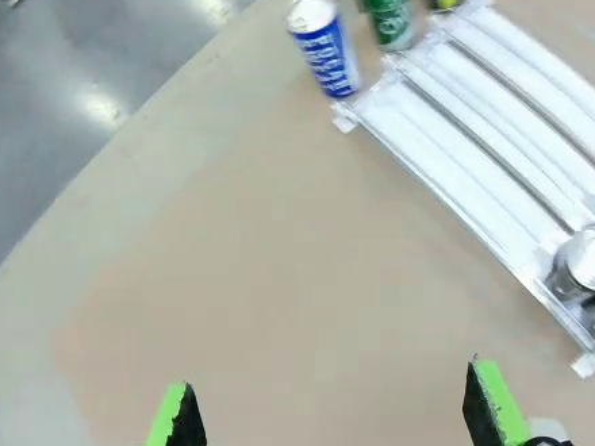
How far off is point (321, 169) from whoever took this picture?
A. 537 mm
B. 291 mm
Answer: A
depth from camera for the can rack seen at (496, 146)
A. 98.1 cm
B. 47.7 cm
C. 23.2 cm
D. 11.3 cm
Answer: B
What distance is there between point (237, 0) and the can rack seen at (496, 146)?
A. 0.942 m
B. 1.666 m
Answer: B
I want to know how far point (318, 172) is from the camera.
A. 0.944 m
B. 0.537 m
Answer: B
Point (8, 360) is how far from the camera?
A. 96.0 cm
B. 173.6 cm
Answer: B
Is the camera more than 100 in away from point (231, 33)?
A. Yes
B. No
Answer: B
